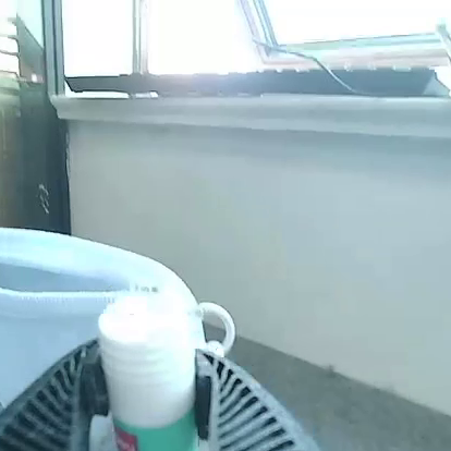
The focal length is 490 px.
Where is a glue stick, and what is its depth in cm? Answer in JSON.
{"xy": [148, 351], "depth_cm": 11.0}
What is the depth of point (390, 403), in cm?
45.1
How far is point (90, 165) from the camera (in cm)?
77.2
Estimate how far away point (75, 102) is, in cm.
76.3
